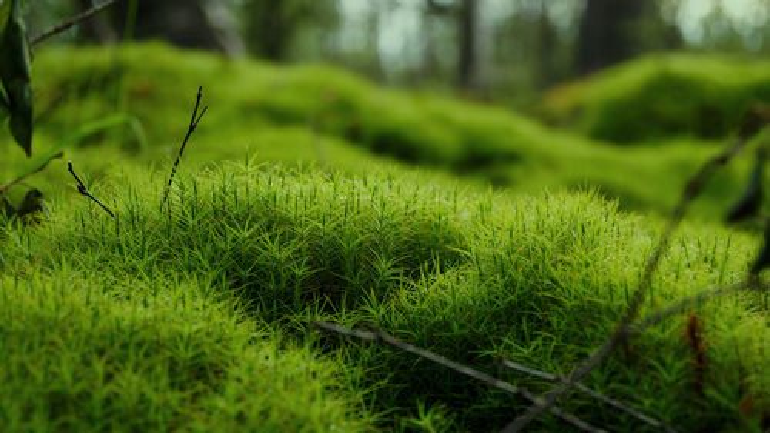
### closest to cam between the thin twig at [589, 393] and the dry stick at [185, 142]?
the thin twig

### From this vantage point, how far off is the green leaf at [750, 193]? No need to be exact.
approximately 41 cm

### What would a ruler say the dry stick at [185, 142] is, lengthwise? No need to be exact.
approximately 9 cm

